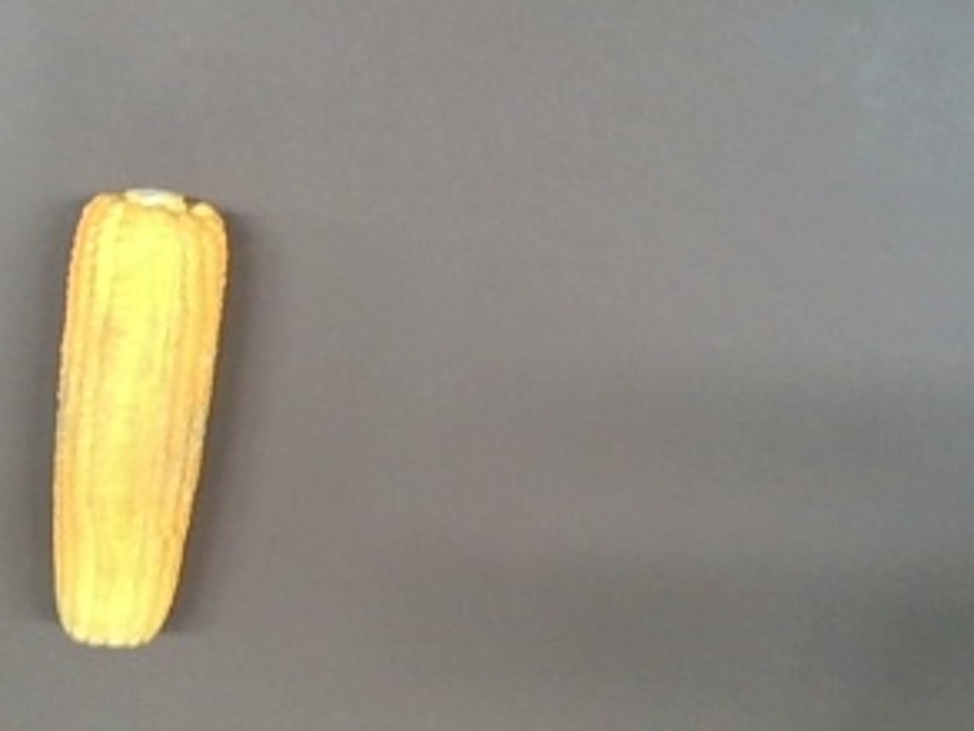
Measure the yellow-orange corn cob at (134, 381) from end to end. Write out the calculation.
Physical size ≈ 15.3 cm
Opposite edges: (103, 642), (157, 190)
Size in the image = √((157 - 103)² + (642 - 190)²) = 455 px
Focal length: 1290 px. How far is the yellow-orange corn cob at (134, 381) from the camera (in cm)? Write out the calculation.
Depth = focal length · physical size / size in the image = 1290 · 15.3 / 455 = 43.4 cm
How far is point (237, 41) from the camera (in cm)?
44.2
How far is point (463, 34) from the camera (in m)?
0.444
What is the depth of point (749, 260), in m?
0.456
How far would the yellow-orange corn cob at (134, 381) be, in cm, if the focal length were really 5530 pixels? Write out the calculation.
Depth = focal length · physical size / size in the image = 5530 · 15.3 / 455 = 186.0 cm
